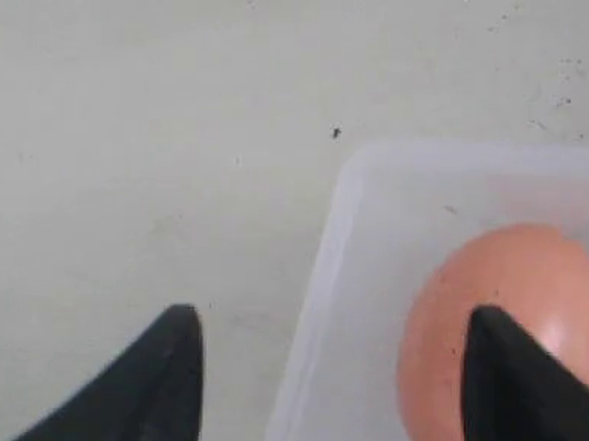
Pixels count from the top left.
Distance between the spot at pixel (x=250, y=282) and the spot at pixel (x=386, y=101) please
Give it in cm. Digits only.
7.9
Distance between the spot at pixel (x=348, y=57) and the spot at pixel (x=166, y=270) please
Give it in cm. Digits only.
10.8
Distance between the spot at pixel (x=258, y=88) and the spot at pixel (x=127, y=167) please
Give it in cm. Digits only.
7.8
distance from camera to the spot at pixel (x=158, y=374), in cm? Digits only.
9.6
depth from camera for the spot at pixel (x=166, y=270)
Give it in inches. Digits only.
11.6
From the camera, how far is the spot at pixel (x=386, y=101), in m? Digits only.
0.246
